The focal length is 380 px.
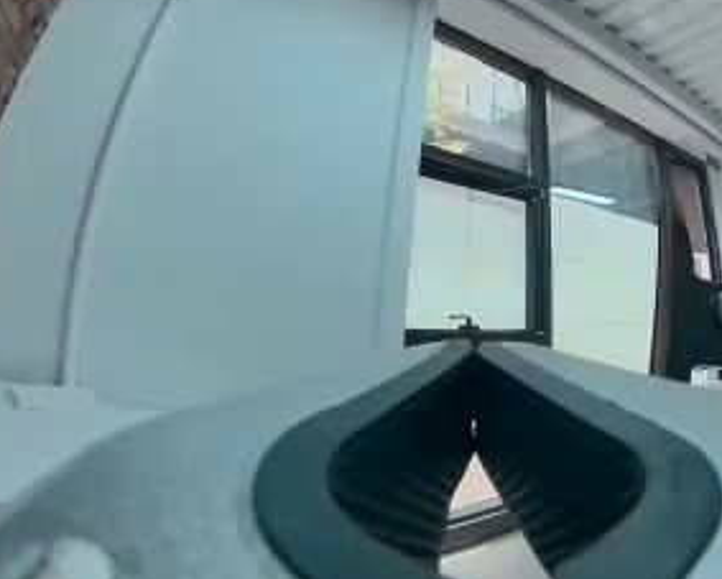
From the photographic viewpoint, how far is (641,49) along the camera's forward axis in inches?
72.26

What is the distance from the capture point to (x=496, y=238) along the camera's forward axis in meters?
1.933

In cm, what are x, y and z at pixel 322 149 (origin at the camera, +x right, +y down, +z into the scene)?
(-14.5, -46.7, 128.1)

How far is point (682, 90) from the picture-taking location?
2063 millimetres

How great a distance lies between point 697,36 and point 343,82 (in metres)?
2.463

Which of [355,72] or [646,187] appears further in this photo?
[646,187]

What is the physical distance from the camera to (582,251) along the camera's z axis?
214.2 cm

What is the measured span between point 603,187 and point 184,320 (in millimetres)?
2539

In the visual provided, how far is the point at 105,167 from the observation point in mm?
1041

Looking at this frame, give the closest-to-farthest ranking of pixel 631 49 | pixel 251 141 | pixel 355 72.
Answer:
1. pixel 251 141
2. pixel 355 72
3. pixel 631 49

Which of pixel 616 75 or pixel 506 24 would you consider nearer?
pixel 506 24

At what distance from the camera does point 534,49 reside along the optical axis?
5.922ft

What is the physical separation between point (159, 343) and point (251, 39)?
101.0 cm

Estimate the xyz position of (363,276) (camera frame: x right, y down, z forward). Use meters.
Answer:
(0.007, -0.041, 1.337)

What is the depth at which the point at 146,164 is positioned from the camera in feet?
3.603

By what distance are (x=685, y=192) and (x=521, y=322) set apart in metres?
2.426

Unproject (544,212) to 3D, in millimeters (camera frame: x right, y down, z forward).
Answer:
(1008, -386, 1957)

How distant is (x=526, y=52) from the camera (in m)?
1.847

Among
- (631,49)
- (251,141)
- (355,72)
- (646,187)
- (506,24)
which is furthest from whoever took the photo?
(646,187)

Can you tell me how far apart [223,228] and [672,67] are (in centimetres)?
312.5

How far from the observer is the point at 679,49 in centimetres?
171.1

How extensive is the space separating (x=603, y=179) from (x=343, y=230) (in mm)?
2041

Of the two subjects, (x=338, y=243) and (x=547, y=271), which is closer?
(x=338, y=243)
